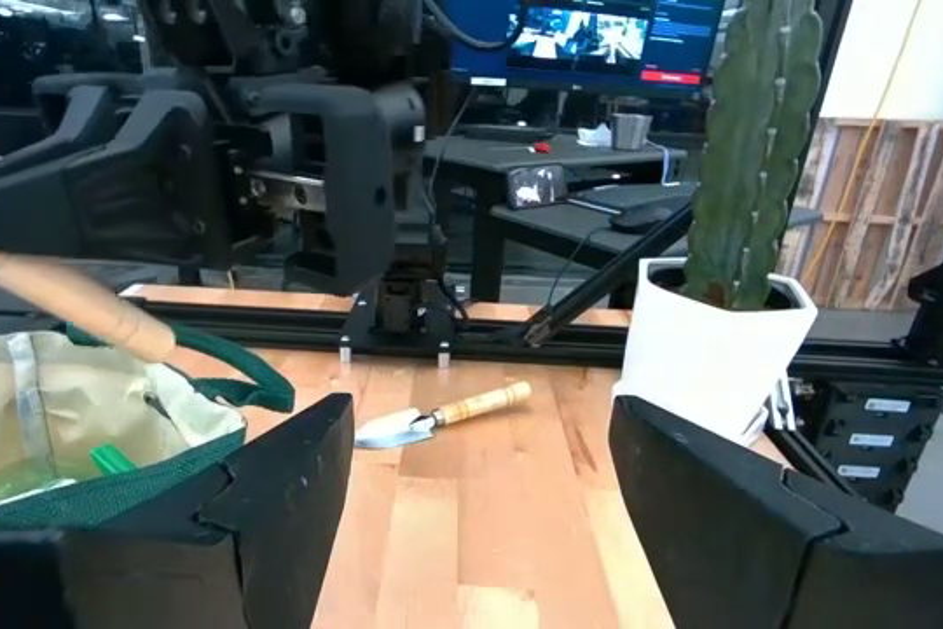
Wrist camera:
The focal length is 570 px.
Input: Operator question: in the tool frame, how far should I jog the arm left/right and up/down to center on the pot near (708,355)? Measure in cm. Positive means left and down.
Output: -21.0, 12.3
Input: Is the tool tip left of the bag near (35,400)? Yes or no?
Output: no
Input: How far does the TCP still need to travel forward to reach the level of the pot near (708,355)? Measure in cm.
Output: 31.3
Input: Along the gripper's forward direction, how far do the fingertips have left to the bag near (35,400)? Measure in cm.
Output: 17.5
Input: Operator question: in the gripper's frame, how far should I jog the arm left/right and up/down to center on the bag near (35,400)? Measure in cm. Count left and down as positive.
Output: 22.5, 9.1
